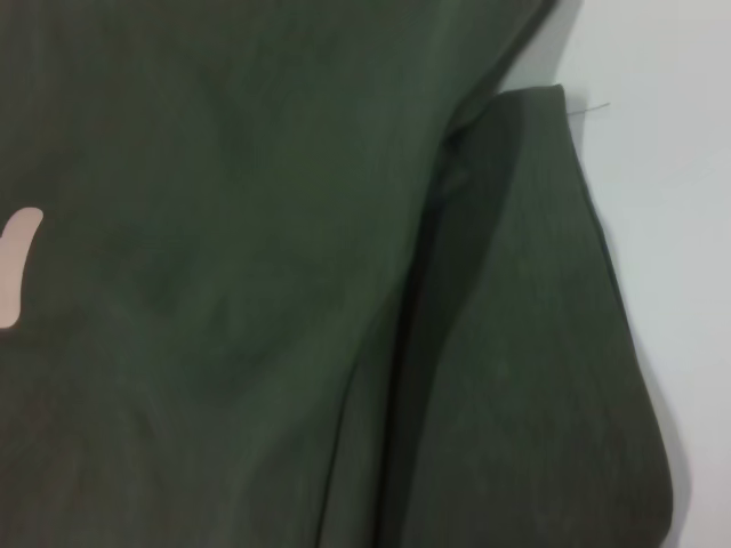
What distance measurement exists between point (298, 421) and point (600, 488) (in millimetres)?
95

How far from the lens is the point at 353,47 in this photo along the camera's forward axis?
266mm

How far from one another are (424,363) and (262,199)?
86 mm

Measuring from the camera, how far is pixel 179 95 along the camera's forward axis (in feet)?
0.903

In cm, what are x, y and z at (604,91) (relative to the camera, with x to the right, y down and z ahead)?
(8.2, -6.5, 24.6)

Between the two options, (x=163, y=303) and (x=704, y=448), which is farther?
(x=163, y=303)

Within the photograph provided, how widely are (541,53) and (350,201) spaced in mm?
90

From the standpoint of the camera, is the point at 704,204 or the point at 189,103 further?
the point at 189,103

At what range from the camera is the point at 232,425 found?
0.232 metres

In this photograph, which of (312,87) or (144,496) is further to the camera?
(312,87)

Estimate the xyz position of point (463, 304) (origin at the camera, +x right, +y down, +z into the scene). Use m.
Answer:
(0.031, 0.009, 0.231)

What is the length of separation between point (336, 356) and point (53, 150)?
147 mm

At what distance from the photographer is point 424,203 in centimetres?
24.4

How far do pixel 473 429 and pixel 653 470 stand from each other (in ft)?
0.175

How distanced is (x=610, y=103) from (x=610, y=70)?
0.013 metres

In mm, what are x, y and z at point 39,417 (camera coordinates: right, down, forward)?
(-118, 50, 248)

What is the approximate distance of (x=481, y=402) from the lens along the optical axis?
22.1 centimetres

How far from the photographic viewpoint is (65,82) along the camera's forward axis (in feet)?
0.940

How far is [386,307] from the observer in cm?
21.7

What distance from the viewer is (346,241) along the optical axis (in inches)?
9.43

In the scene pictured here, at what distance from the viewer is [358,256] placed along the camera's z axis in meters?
0.236
